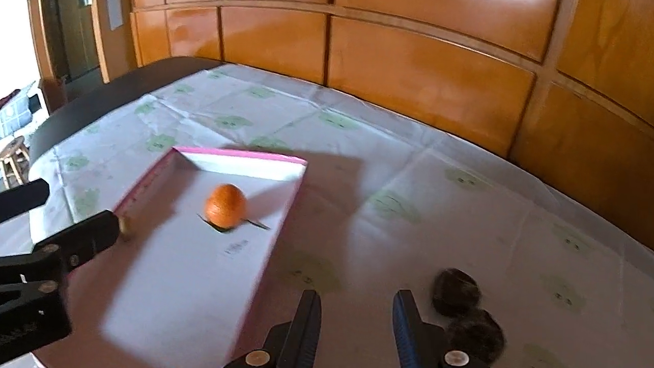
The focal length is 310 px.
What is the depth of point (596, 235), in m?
0.343
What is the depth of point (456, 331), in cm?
21.3
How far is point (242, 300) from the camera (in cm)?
23.5
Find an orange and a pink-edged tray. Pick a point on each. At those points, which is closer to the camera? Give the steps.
Orange: at (225, 207), depth ≈ 26.9 cm
Pink-edged tray: at (166, 299), depth ≈ 22.4 cm
Compare the depths: 22.4 < 26.9
Closer: pink-edged tray
